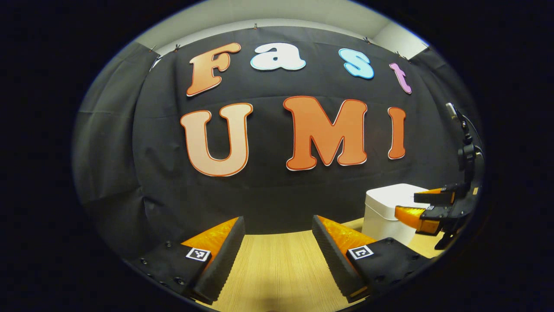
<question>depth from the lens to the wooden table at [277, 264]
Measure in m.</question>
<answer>Close to 0.230 m.</answer>
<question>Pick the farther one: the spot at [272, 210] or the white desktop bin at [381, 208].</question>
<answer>Looks like the spot at [272, 210].</answer>
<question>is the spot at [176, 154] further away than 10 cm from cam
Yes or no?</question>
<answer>yes</answer>
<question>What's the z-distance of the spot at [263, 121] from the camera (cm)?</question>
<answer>It's roughly 26.3 cm from the lens.</answer>
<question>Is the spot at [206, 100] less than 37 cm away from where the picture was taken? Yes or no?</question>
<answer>yes</answer>
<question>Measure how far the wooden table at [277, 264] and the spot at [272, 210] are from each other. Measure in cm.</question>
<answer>Straight line: 15.5 cm.</answer>
